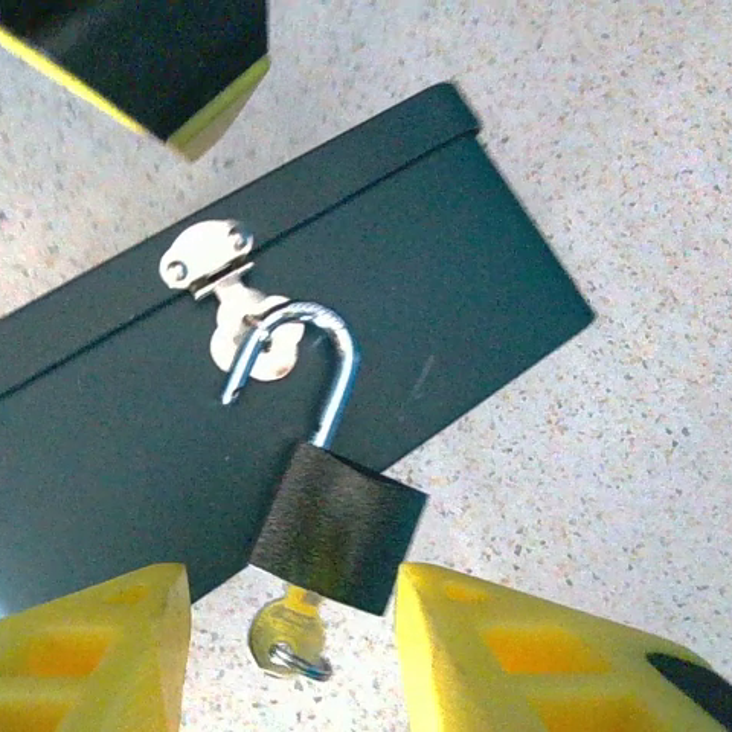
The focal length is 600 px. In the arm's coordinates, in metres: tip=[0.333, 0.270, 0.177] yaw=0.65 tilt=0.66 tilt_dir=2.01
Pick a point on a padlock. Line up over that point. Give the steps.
Padlock: at (334, 525)
Where the gripper would land: (270, 570)
Offset right in the image ~ 0.012 m
Offset up in the image ~ 0.010 m
Image right, in the arm's axes = (cos(yaw), sin(yaw)) = (cos(0.65), sin(0.65)) = (0.796, 0.605)
Image up, in the arm's axes = (-sin(yaw), cos(yaw)) = (-0.605, 0.796)
Move = offset right * image right + offset up * image up = 0.012 * (0.796, 0.605) + 0.010 * (-0.605, 0.796) = (0.004, 0.015) m
Target = tip + move = (0.333, 0.270) + (0.004, 0.015) = (0.337, 0.285) m
Distance to move = sqrt(0.004**2 + 0.015**2) = 0.016 m
Lined up to begin with (within 0.02 m)? 0.016 < 0.02, so yes
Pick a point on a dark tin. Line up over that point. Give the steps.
Dark tin: at (54, 444)
Where the gripper would land: (270, 570)
Offset right in the image ~ -0.046 m
Offset up in the image ~ 0.026 m
Image right, in the arm's axes = (cos(yaw), sin(yaw)) = (cos(0.65), sin(0.65)) = (0.796, 0.605)
Image up, in the arm's axes = (-sin(yaw), cos(yaw)) = (-0.605, 0.796)
Move = offset right * image right + offset up * image up = -0.046 * (0.796, 0.605) + 0.026 * (-0.605, 0.796) = (-0.052, -0.007) m
Target = tip + move = (0.333, 0.270) + (-0.052, -0.007) = (0.281, 0.263) m
Distance to move = sqrt((-0.052)**2 + (-0.007)**2) = 0.052 m
Lined up to begin with (within 0.02 m)? 0.052 >= 0.02, so no
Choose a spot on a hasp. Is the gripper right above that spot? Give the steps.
Hasp: at (208, 256)
Where the gripper would land: (270, 570)
Offset right in the image ~ -0.014 m
Offset up in the image ~ 0.068 m
Image right, in the arm's axes = (cos(yaw), sin(yaw)) = (cos(0.65), sin(0.65)) = (0.796, 0.605)
Image up, in the arm's axes = (-sin(yaw), cos(yaw)) = (-0.605, 0.796)
Move = offset right * image right + offset up * image up = -0.014 * (0.796, 0.605) + 0.068 * (-0.605, 0.796) = (-0.052, 0.046) m
Target = tip + move = (0.333, 0.270) + (-0.052, 0.046) = (0.281, 0.316) m
Distance to move = sqrt((-0.052)**2 + 0.046**2) = 0.069 m
Lined up (within 0.02 m)? 0.069 >= 0.02, so no
